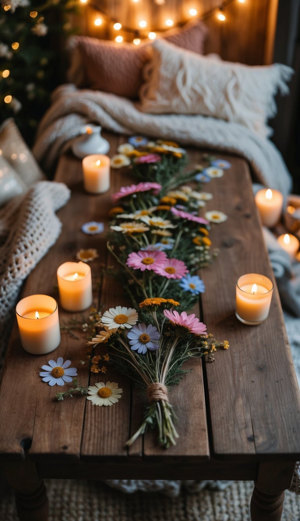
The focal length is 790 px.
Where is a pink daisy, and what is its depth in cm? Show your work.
Position in the image: (136, 189)
Edges: (111, 195), (161, 185)
Size in pixels = √((161 - 111)² + (195 - 185)²) = 51 px
Real size ≈ 11.3 cm
Distance = focal length · real size / size in pixels = 790 · 11.3 / 51 = 175.0 cm
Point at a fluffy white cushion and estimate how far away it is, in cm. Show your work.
Position in the image: (211, 87)
Edges: (143, 76), (286, 93)
Size in pixels = √((286 - 143)² + (93 - 76)²) = 144 px
Real size ≈ 40.1 cm
Distance = focal length · real size / size in pixels = 790 · 40.1 / 144 = 220.0 cm
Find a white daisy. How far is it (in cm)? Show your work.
Position in the image: (120, 317)
Edges: (101, 319), (137, 316)
Size in pixels = √((137 - 101)² + (319 - 316)²) = 36 px
Real size ≈ 6.8 cm
Distance = focal length · real size / size in pixels = 790 · 6.8 / 36 = 149.2 cm
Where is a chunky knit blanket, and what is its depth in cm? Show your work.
Position in the image: (156, 128)
Edges: (47, 113), (281, 156)
Size in pixels = √((281 - 47)² + (156 - 113)²) = 238 px
Real size ≈ 64.6 cm
Distance = focal length · real size / size in pixels = 790 · 64.6 / 238 = 214.4 cm
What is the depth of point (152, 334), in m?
1.436
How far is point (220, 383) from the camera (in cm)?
140.9
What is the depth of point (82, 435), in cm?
133.6
